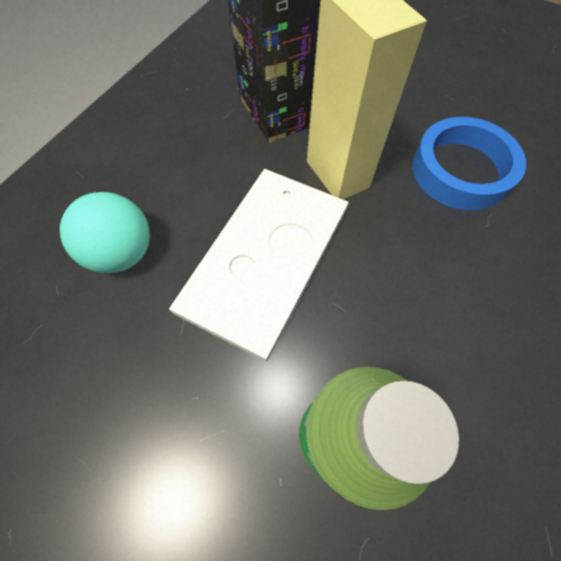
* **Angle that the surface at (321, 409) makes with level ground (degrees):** 63
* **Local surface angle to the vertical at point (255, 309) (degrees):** 90
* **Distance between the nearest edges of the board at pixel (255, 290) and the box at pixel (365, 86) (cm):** 0.4
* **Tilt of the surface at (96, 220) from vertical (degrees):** 69
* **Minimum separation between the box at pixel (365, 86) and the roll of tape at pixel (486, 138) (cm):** 5.0
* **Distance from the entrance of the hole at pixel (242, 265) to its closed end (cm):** 0.6
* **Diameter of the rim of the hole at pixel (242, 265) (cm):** 2.3
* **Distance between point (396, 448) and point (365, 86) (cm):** 22.1
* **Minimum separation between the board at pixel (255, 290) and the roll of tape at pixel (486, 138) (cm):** 8.2
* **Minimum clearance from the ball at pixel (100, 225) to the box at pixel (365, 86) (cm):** 17.1
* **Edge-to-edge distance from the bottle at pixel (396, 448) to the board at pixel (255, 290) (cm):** 4.7
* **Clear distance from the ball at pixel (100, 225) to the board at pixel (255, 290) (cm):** 4.5
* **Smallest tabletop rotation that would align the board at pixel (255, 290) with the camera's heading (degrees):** 28
